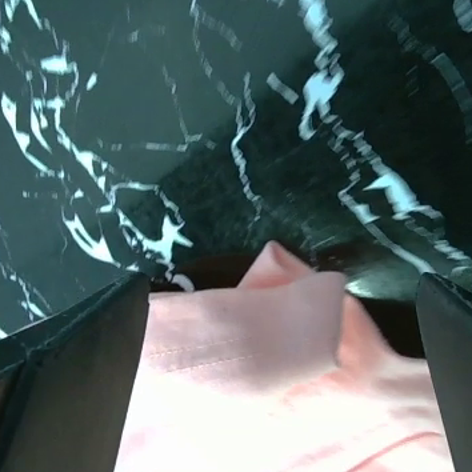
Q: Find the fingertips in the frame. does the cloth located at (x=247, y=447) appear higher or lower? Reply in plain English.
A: The cloth located at (x=247, y=447) is lower in the frame.
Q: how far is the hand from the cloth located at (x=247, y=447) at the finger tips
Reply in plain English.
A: Straight-line range from the fingertips to the cloth: 0.101 m.
